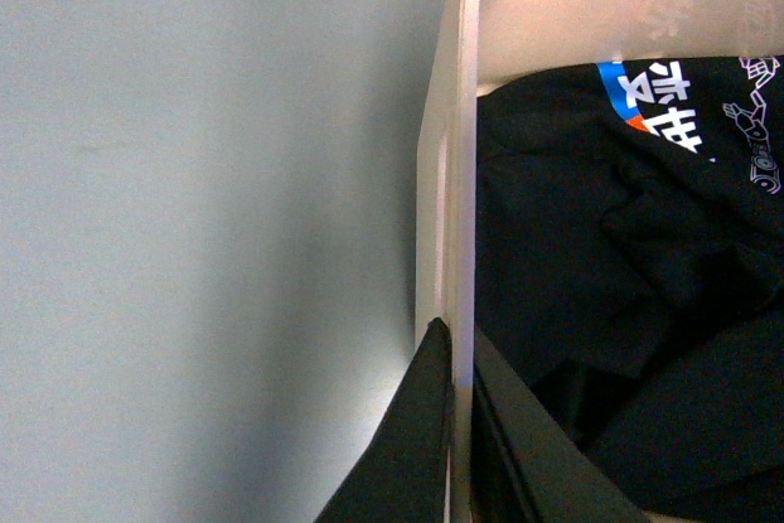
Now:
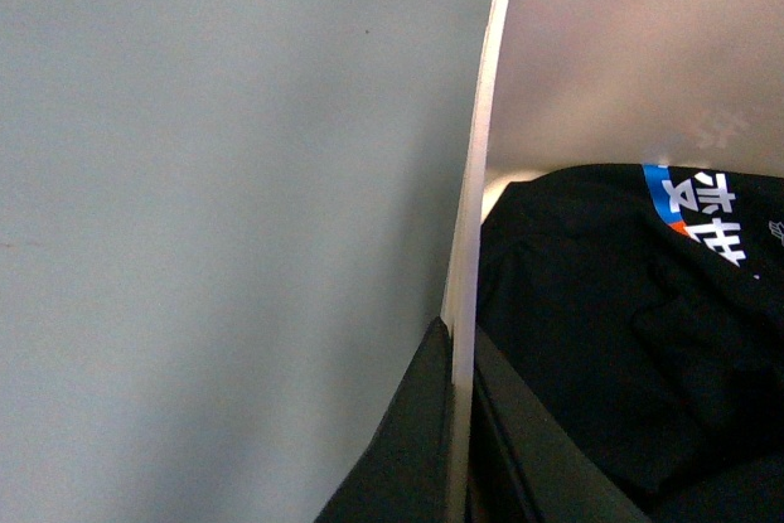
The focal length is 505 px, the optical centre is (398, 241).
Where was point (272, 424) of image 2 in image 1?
[253, 342]
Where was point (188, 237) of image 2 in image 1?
[98, 185]
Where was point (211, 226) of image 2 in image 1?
[118, 165]
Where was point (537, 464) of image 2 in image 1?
on the gripper
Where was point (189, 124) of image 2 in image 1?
[49, 56]
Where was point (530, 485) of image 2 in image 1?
on the gripper
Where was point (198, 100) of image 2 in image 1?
[47, 24]
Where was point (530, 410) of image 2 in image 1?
on the gripper
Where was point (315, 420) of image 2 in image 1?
[294, 326]
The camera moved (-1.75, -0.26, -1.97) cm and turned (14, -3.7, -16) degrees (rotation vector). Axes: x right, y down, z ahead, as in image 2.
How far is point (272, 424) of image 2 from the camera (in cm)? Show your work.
Match in image 1: (253, 342)
Lens distortion: small
Corrected for the turn = (253, 342) rotated by (-14, 3.7, 16) degrees = (237, 431)
Shift in x = 237 - 272 = -35 px
Pixels from centre = 237 - 398 = -161 px
Depth = (focal length * move right - pixels from centre * move ahead) / shift = (505 * (-1.75) - (-161) * (-1.97)) / (-35) = (-883.75 - 317.17) / (-35) = -1200.92 / (-35) = 34.3 cm
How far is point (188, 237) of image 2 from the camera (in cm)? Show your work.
Match in image 1: (98, 185)
Lens distortion: small
Corrected for the turn = (98, 185) rotated by (-14, 3.7, 16) degrees = (153, 235)
Shift in x = 153 - 188 = -35 px
Pixels from centre = 153 - 398 = -245 px
Depth = (focal length * move right - pixels from centre * move ahead) / shift = (505 * (-1.75) - (-245) * (-1.97)) / (-35) = (-883.75 - 482.65) / (-35) = -1366.4 / (-35) = 39.0 cm
